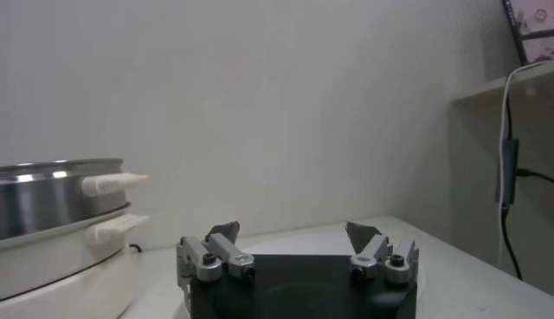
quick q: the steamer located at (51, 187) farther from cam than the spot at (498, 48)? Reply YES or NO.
NO
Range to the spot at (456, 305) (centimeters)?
31.8 centimeters
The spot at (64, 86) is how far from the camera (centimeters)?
68.4 centimeters
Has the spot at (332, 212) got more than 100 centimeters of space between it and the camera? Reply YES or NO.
NO
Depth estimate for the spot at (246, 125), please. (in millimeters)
706 millimeters
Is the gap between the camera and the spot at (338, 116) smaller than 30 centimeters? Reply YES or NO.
NO
